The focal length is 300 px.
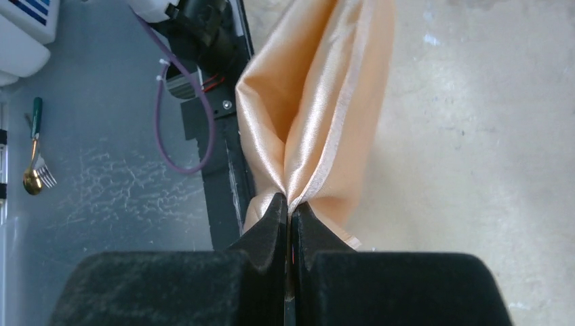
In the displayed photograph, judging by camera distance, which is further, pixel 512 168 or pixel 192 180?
pixel 192 180

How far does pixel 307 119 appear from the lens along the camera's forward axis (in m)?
0.155

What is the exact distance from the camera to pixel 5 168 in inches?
21.71

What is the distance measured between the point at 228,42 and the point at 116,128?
0.812 feet

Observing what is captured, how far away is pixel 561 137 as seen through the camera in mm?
343

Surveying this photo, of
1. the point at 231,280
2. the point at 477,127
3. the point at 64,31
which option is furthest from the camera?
the point at 64,31

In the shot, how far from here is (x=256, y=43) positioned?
18.66 inches

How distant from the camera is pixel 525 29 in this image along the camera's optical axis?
374 mm

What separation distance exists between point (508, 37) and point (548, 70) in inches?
2.51

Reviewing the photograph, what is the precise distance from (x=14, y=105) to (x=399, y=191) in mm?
736

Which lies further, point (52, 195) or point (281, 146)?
point (52, 195)

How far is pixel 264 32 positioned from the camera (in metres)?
0.474

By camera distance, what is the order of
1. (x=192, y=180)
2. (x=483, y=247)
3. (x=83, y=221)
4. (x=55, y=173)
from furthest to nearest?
1. (x=55, y=173)
2. (x=83, y=221)
3. (x=192, y=180)
4. (x=483, y=247)

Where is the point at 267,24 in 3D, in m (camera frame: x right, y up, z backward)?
(-0.042, 0.233, -0.476)

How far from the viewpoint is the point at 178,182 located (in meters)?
0.453

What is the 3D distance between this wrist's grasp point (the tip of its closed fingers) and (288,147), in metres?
0.026

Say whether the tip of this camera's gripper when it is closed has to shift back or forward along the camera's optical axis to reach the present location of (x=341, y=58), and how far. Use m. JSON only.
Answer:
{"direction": "forward", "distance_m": 0.026}

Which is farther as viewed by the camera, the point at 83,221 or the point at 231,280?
the point at 83,221

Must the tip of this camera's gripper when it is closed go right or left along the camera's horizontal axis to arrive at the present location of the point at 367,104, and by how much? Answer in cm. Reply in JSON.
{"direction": "right", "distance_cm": 5.0}

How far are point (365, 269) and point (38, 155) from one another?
0.695 meters

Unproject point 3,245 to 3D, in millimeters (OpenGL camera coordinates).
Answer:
(-517, -138, -519)

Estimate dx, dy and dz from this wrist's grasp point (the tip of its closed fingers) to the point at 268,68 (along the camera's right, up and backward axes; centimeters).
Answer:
(-1.3, 7.2, -2.0)

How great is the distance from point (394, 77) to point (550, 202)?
0.237 meters

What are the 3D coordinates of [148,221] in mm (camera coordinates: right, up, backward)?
(-225, -82, -454)

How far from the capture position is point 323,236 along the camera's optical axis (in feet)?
0.293

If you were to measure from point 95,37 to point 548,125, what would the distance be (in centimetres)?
74.4

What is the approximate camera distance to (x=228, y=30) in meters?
0.488
